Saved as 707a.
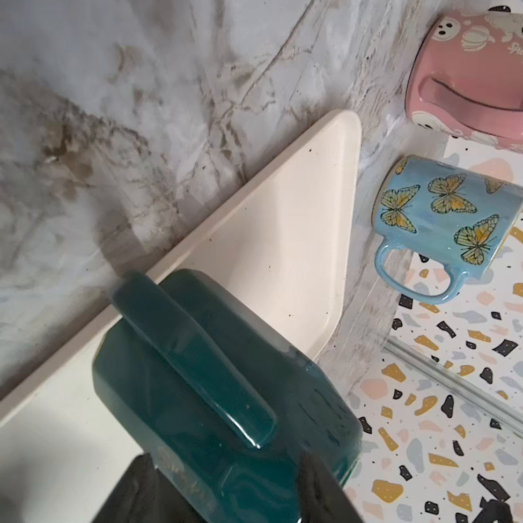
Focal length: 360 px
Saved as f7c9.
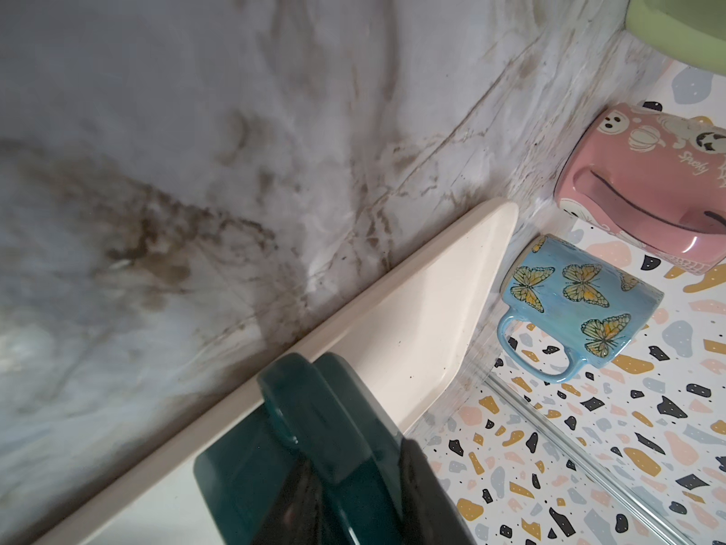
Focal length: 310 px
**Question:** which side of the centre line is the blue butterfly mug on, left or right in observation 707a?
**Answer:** Right

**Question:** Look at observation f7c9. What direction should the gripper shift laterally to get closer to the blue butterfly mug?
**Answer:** Right

